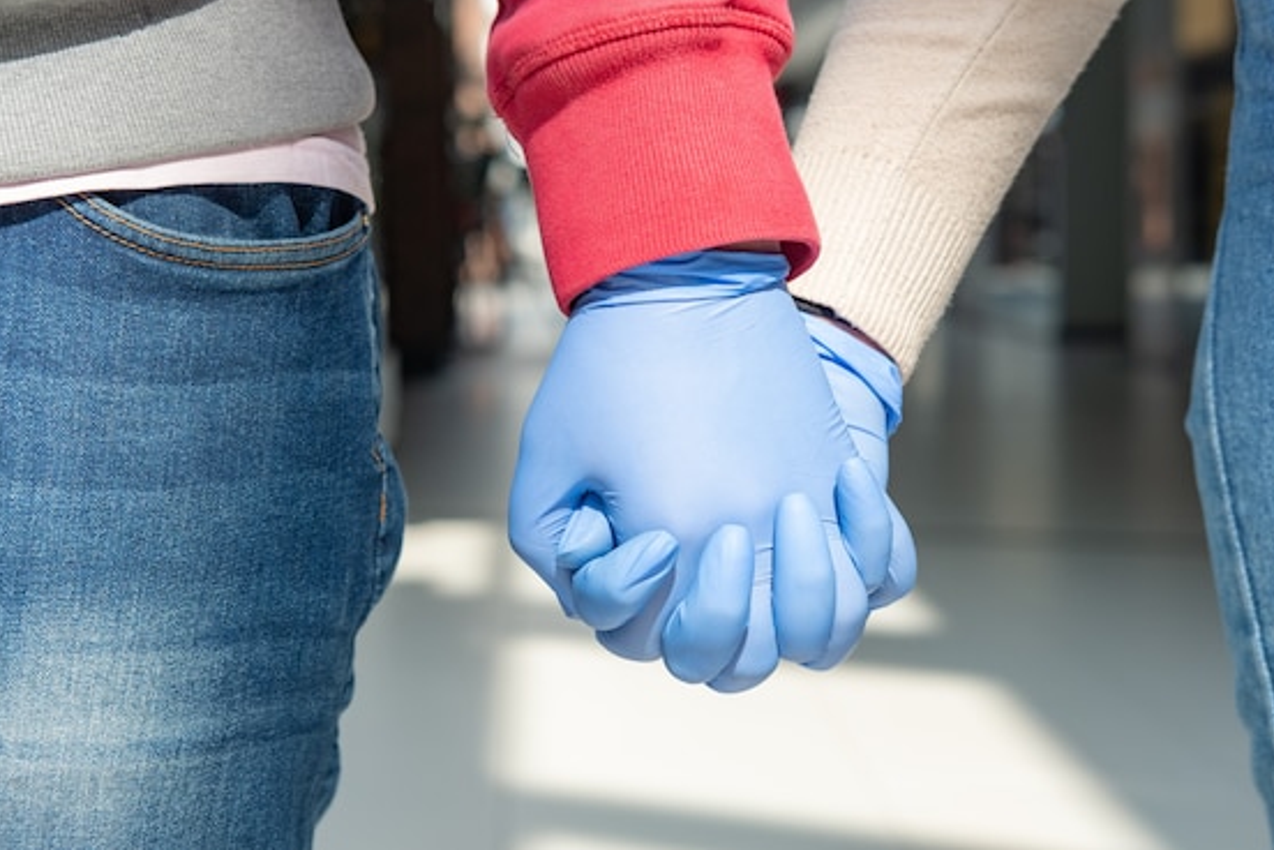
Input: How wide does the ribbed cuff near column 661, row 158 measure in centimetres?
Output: Approx. 8.1 cm.
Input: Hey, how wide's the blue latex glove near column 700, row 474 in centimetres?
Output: Approx. 11.2 cm.
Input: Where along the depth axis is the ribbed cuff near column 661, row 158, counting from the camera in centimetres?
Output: Approx. 76.1 cm.
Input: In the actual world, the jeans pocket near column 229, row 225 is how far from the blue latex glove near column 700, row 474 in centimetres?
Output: Approx. 18.4 cm.
